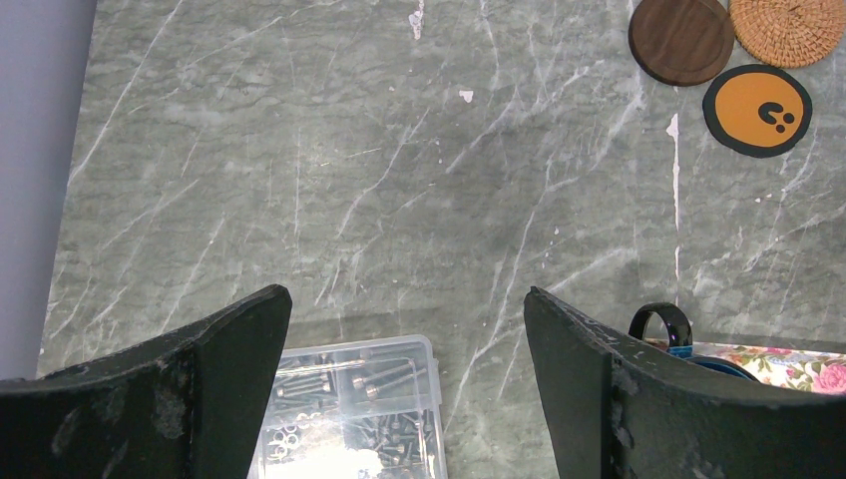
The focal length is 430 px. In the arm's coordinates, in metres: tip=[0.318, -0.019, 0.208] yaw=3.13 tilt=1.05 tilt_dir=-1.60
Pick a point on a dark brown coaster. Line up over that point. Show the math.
Dark brown coaster: pixel (679, 29)
Going straight down, the gripper lands at: (406, 303)
Gap right in the image ≈ 0.233 m
Gap up in the image ≈ 0.235 m
Image right, in the arm's axes = (cos(yaw), sin(yaw)) = (cos(3.13), sin(3.13)) = (-1.000, 0.012)
Image up, in the arm's axes = (-sin(yaw), cos(yaw)) = (-0.012, -1.000)
Move = gap right × image right + gap up × image up = 0.233 × (-1.000, 0.012) + 0.235 × (-0.012, -1.000) = (-0.236, -0.232) m
Goal = tip + move = (0.318, -0.019) + (-0.236, -0.232) = (0.082, -0.251) m
Length of the move = √((-0.236)² + (-0.232)²) = 0.331 m
Lined up before the move (within 0.02 m)? 0.331 ≥ 0.02, so no
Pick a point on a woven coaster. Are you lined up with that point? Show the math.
Woven coaster: pixel (788, 30)
Going straight down, the gripper lands at: (406, 303)
Gap right in the image ≈ 0.328 m
Gap up in the image ≈ 0.236 m
Image right, in the arm's axes = (cos(yaw), sin(yaw)) = (cos(3.13), sin(3.13)) = (-1.000, 0.012)
Image up, in the arm's axes = (-sin(yaw), cos(yaw)) = (-0.012, -1.000)
Move = gap right × image right + gap up × image up = 0.328 × (-1.000, 0.012) + 0.236 × (-0.012, -1.000) = (-0.331, -0.232) m
Goal = tip + move = (0.318, -0.019) + (-0.331, -0.232) = (-0.013, -0.251) m
Length of the move = √((-0.331)² + (-0.232)²) = 0.404 m
Lined up (within 0.02 m)? 0.404 ≥ 0.02, so no
